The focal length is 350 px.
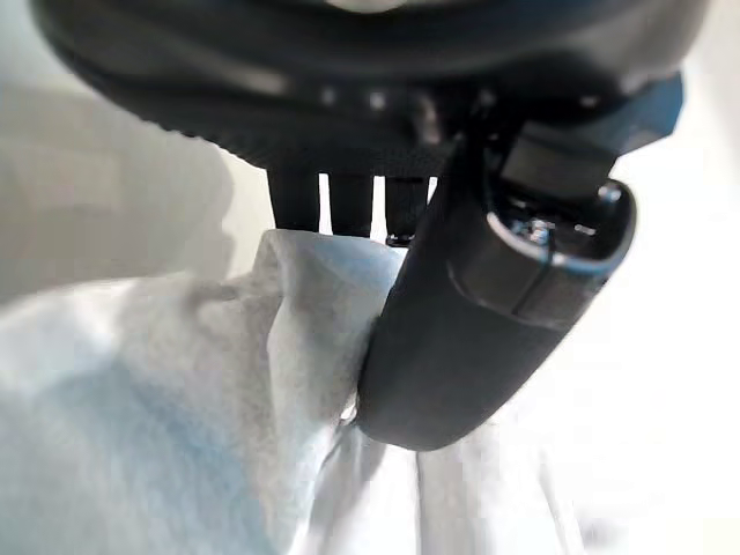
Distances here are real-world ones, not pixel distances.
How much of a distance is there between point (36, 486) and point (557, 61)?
0.167 m

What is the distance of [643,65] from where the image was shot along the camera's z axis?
4.4cm

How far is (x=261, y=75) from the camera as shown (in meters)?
0.046

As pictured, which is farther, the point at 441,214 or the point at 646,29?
the point at 441,214

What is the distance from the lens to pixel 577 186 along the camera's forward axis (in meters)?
0.055

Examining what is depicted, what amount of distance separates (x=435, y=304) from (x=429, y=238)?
13mm

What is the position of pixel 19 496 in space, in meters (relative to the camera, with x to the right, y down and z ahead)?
(-0.113, 0.063, 0.104)

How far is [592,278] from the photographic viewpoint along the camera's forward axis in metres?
0.055

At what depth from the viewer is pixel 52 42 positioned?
0.045m

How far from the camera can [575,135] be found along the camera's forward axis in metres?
0.050

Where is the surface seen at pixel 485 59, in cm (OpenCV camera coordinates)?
(1.2, -2.9, 4.4)

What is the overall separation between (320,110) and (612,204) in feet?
0.161

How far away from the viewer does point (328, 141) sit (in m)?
0.057

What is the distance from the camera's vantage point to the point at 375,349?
0.079m

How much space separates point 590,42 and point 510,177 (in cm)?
1.9

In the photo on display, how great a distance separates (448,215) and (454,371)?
34mm

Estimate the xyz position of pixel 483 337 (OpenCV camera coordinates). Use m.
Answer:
(0.019, 0.009, 0.068)

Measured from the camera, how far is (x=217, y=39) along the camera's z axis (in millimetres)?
43
